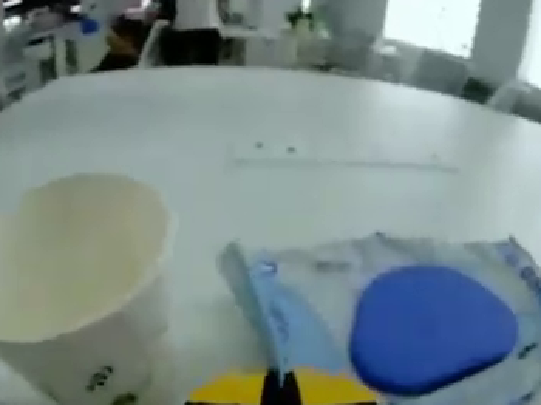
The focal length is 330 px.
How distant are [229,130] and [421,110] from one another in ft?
1.526

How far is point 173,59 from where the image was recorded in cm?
227.6

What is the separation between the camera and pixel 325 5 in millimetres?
5305

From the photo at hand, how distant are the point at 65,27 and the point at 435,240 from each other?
3.592 metres

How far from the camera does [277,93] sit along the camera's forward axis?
22.45 inches

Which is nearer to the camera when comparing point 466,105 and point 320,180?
point 320,180

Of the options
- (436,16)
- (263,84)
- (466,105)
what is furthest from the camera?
(436,16)

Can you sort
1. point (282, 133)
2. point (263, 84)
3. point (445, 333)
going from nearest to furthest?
point (445, 333)
point (282, 133)
point (263, 84)

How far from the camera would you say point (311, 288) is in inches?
6.13

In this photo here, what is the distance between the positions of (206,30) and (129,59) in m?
0.635

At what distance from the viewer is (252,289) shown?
0.132m

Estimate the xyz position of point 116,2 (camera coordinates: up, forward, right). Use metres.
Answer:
(1.921, 2.427, -1.441)

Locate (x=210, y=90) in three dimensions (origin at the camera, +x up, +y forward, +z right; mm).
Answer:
(203, 562, -107)

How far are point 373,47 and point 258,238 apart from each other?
2.795 metres

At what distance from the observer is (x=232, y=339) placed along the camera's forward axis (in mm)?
142

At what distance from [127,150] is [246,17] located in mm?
5700

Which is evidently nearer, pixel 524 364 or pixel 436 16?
pixel 524 364

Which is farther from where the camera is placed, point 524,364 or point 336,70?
point 336,70

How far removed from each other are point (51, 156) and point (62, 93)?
0.387 meters

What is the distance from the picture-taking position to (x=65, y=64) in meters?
2.952

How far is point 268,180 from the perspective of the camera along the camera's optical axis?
0.278 meters

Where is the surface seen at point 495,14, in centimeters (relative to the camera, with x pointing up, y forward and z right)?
(175.0, 206.3, 197.6)

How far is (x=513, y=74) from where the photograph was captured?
79.53 inches
